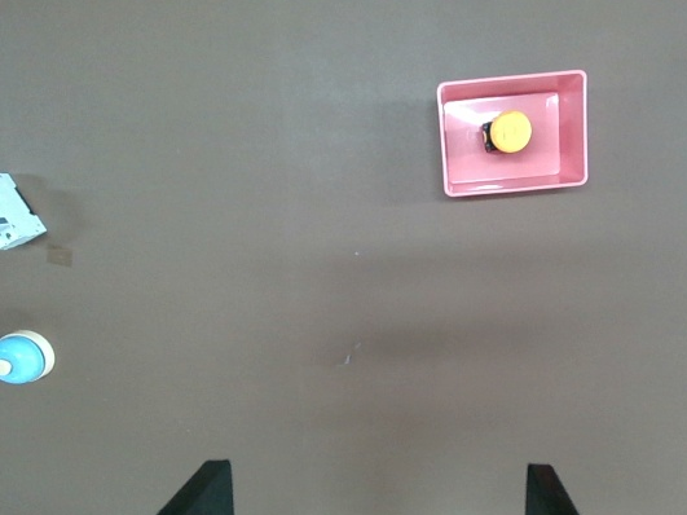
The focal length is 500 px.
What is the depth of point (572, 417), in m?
0.641
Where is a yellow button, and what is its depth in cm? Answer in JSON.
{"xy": [510, 131], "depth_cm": 47.7}
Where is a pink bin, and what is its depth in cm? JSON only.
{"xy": [550, 98], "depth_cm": 54.5}
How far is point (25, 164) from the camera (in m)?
0.560
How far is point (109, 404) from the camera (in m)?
0.633
